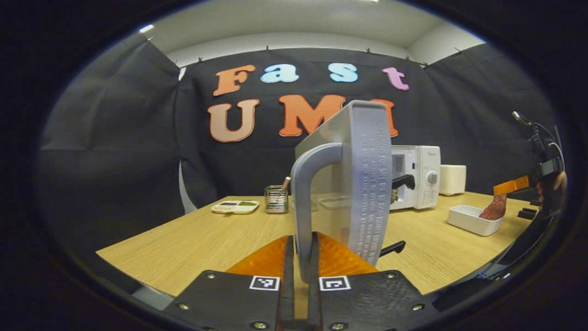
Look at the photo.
Is the small flat dish at [235, 206] or is the wooden table at [202, 241] the farther one from the camera?
small flat dish
How far away from the viewer does the door handle at [304, 201] sit? Answer in inches. Round it. Digits only.
5
From the camera's viewpoint, is pixel [372, 177] closer in than pixel [212, 263]?
Yes.
depth of pixel [202, 78]
Answer in inches. Round it. Digits only.
38
Compare pixel [269, 43] with pixel [320, 243]: which one is closer to the camera?
pixel [320, 243]
From where the camera is, is pixel [383, 219] the more distant one compared to pixel [299, 42]?
No.
